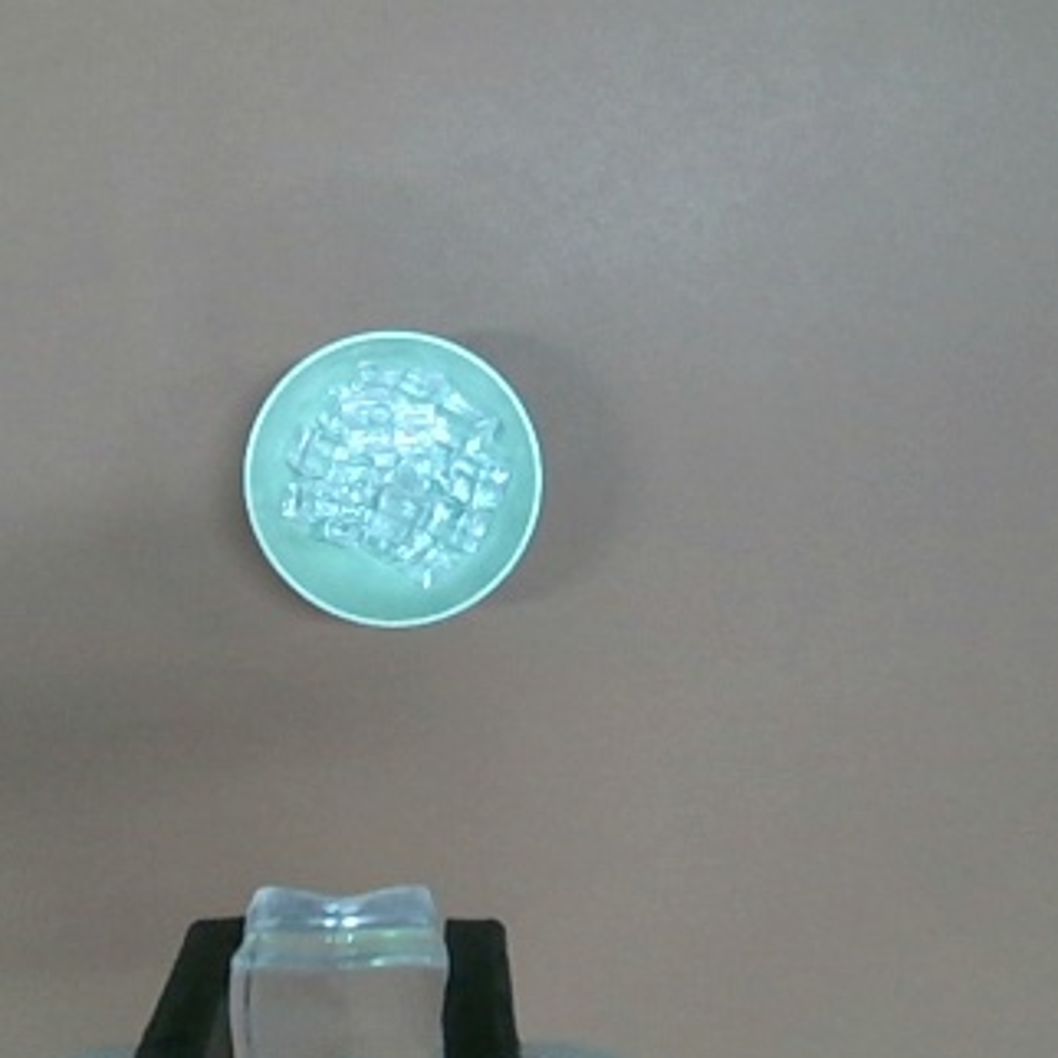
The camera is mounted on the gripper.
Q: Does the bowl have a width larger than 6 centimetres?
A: Yes.
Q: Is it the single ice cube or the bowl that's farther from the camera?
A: The bowl.
